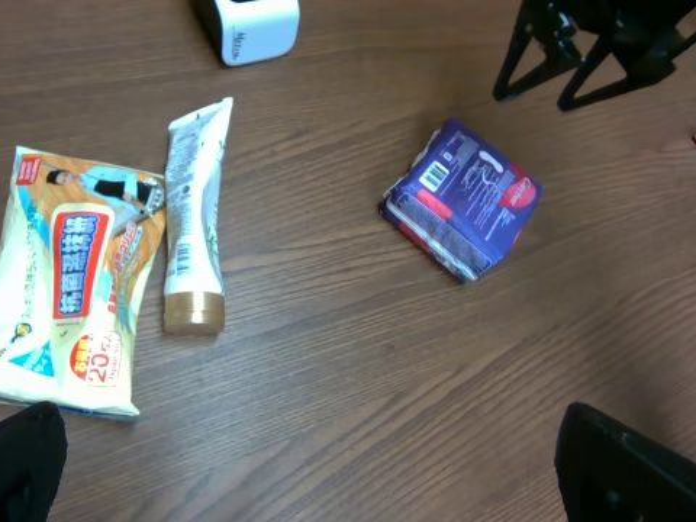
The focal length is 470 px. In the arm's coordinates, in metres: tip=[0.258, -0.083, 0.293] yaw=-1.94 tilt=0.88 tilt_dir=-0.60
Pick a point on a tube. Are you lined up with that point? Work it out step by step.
Tube: at (193, 290)
Where the gripper would land if it went straight down: (195, 448)
Gap right in the picture ~ -0.015 m
Gap up in the picture ~ 0.112 m
Picture right, in the arm's axes = (cos(yaw), sin(yaw)) = (cos(-1.94), sin(-1.94)) = (-0.361, -0.933)
Picture up, in the arm's axes = (-sin(yaw), cos(yaw)) = (0.933, -0.361)
Move = gap right * picture right + gap up * picture up = -0.015 * (-0.361, -0.933) + 0.112 * (0.933, -0.361) = (0.110, -0.026) m
Goal = tip + move = (0.258, -0.083) + (0.110, -0.026) = (0.368, -0.109) m
Length of the move = sqrt(0.110**2 + (-0.026)**2) = 0.113 m
Lined up (within 0.02 m)? 0.113 >= 0.02, so no
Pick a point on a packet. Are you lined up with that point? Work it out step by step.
Packet: at (51, 354)
Where the gripper would land if it went straight down: (195, 448)
Gap right in the picture ~ -0.108 m
Gap up in the picture ~ 0.060 m
Picture right, in the arm's axes = (cos(yaw), sin(yaw)) = (cos(-1.94), sin(-1.94)) = (-0.361, -0.933)
Picture up, in the arm's axes = (-sin(yaw), cos(yaw)) = (0.933, -0.361)
Move = gap right * picture right + gap up * picture up = -0.108 * (-0.361, -0.933) + 0.060 * (0.933, -0.361) = (0.095, 0.079) m
Goal = tip + move = (0.258, -0.083) + (0.095, 0.079) = (0.353, -0.004) m
Length of the move = sqrt(0.095**2 + 0.079**2) = 0.124 m
Lined up (within 0.02 m)? 0.124 >= 0.02, so no
